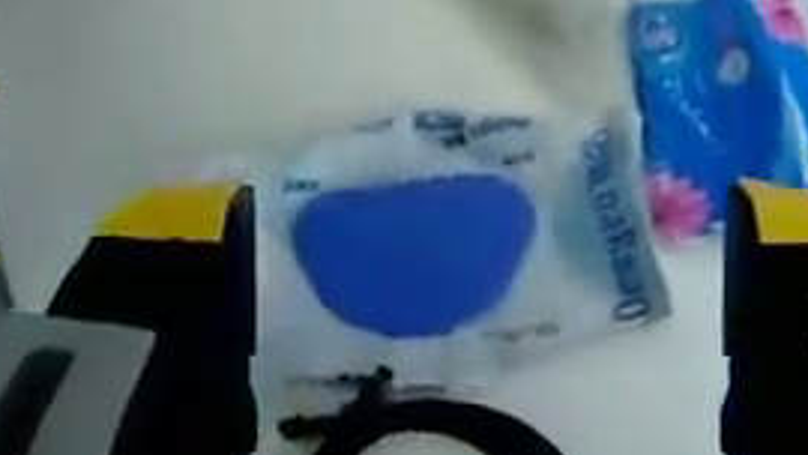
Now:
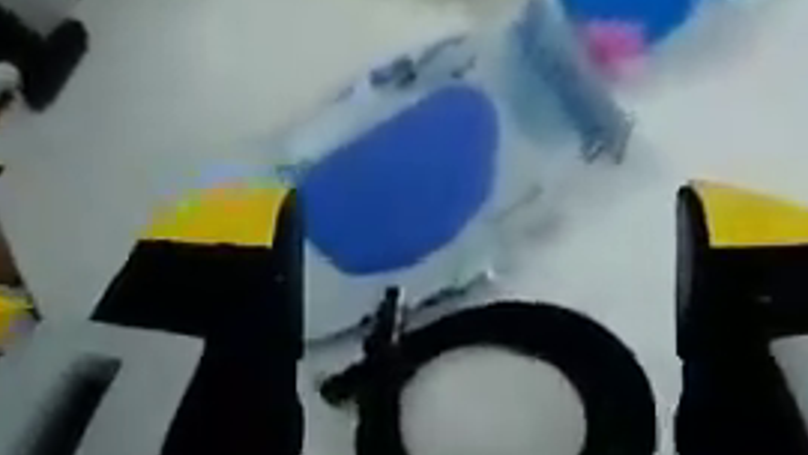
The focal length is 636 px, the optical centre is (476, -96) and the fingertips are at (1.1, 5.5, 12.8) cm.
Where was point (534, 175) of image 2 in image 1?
[557, 308]
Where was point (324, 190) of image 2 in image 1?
[330, 224]
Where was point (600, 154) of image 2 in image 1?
[631, 317]
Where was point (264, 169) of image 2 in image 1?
[272, 178]
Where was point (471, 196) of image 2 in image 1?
[484, 296]
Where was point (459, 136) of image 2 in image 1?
[490, 230]
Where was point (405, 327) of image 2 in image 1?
[386, 402]
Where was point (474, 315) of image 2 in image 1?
[449, 408]
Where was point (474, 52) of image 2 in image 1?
[535, 146]
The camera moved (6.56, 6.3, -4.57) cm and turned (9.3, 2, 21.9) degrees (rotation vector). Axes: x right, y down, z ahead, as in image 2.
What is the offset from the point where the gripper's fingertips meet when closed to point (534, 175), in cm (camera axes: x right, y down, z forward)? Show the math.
In image 1: (557, 308)
Lens distortion: too large to triangulate
Depth ~ 23.4 cm
Right of the camera ~ 2.3 cm
Down from the camera ~ 10.7 cm
From the fingertips = (right, down, depth) - fingertips = (2.3, 10.7, 23.4) - (1.1, 5.5, 12.8) = (1.2, 5.2, 10.6) cm
Would closing now pinch that exact spot? no
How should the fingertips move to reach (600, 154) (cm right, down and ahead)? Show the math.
In image 1: (631, 317)
Lens distortion: too large to triangulate
Depth ~ 22.0 cm
Right of the camera ~ 4.6 cm
Down from the camera ~ 9.3 cm
From the fingertips = (right, down, depth) - fingertips = (4.6, 9.3, 22.0) - (1.1, 5.5, 12.8) = (3.5, 3.8, 9.2) cm
Would closing now pinch that exact spot? no
